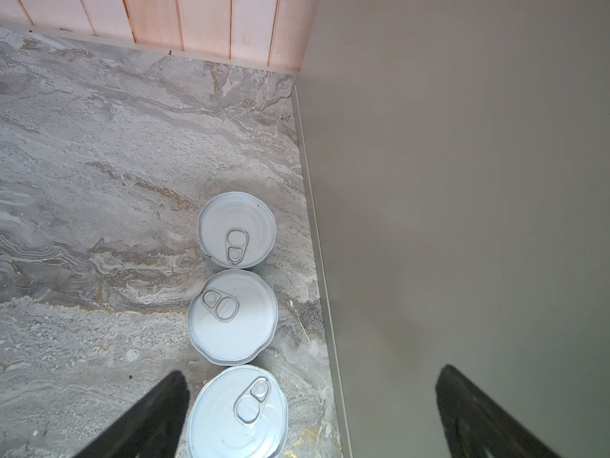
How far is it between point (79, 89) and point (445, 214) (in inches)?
16.89

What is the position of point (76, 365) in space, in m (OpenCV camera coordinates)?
(-0.201, 0.112, 0.228)

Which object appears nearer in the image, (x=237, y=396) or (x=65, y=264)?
(x=237, y=396)

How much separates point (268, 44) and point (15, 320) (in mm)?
457

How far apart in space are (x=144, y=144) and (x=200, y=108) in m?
0.09

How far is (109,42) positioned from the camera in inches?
14.85

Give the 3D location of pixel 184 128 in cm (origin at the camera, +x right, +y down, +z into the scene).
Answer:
(-15.8, -12.2, 34.5)

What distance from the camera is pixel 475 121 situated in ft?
0.39

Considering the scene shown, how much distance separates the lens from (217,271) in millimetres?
252

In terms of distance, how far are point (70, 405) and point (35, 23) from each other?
17.97 inches

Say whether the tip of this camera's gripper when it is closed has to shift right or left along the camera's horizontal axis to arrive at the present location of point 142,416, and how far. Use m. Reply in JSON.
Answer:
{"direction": "left", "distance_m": 0.047}

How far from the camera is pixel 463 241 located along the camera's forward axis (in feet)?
0.41

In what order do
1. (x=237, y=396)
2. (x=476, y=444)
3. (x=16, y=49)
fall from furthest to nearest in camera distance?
(x=16, y=49)
(x=237, y=396)
(x=476, y=444)

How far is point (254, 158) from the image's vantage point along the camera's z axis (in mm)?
359

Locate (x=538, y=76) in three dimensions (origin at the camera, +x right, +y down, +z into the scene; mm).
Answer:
(88, -53, 95)

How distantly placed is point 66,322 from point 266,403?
197mm

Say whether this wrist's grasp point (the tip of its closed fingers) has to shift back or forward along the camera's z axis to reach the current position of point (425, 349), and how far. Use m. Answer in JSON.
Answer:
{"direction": "forward", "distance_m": 0.058}

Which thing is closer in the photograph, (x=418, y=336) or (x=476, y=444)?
(x=476, y=444)

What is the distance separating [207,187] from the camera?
12.72 inches

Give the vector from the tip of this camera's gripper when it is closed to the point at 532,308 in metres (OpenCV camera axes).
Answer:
(0.087, -0.024, 0.004)

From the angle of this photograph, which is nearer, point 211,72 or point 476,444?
point 476,444

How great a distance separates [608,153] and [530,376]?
0.258ft

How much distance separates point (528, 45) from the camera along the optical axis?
3.87 inches

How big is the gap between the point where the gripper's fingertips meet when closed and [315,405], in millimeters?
210

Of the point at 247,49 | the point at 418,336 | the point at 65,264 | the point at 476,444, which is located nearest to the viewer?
the point at 476,444

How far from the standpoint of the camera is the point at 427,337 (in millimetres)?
149

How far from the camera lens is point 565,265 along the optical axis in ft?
0.28
